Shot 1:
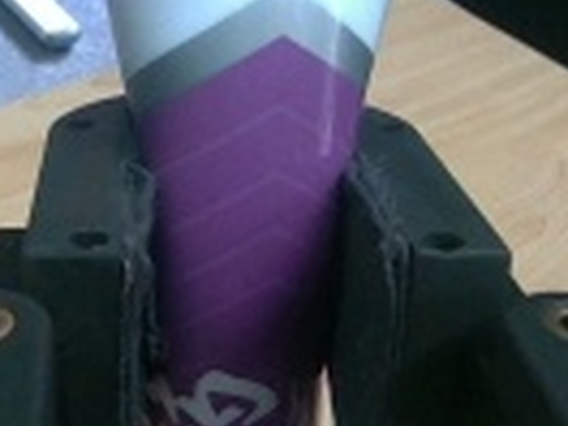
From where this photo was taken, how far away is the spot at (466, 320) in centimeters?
8.2
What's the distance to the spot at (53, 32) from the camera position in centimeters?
154.0
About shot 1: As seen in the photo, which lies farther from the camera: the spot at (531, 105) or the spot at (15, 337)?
spot at (531, 105)
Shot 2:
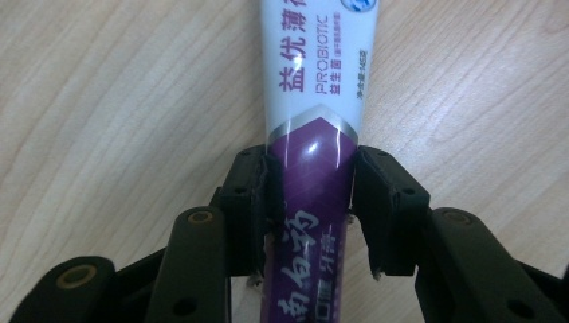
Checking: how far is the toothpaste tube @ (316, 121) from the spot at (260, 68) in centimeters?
4.2
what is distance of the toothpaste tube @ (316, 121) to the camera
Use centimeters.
8.3
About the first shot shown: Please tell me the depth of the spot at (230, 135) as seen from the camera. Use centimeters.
8.7
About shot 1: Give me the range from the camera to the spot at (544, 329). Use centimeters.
7.7
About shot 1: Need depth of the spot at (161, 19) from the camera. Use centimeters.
8.5
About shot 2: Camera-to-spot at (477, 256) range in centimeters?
5.7
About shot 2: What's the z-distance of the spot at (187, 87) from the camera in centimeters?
11.4
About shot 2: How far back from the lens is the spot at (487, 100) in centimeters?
11.3
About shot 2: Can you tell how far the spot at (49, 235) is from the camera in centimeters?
12.0
